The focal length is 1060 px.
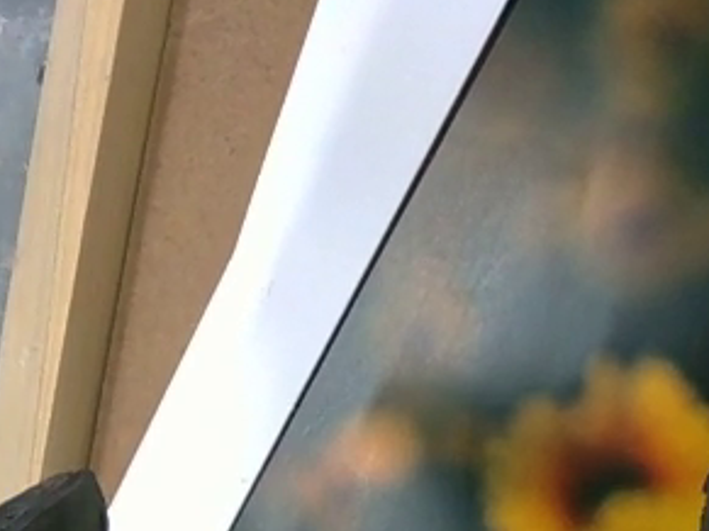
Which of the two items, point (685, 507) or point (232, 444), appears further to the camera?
point (232, 444)

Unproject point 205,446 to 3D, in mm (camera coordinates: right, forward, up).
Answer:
(-29, 203, -35)

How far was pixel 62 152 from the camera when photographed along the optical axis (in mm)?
202

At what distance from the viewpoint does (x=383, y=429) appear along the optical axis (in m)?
0.187

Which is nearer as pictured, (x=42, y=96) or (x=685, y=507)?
(x=685, y=507)

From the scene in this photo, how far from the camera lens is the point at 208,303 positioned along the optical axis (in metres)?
0.202

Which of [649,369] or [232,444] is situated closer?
[649,369]

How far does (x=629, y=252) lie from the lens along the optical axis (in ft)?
0.551

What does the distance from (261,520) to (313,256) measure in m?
0.051

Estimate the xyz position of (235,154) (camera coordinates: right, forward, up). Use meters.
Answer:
(-0.022, 0.199, 0.020)

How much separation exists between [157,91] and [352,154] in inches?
1.68

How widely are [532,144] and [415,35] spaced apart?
0.092 feet

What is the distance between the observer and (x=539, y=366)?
17.4cm

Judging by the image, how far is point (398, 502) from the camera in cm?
18.6

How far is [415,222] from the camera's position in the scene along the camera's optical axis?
184 mm

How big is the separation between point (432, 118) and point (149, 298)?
0.067m

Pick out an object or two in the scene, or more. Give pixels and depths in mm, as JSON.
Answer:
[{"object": "flat brown board", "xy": [222, 79], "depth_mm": 199}]

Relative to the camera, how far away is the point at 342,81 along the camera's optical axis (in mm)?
189
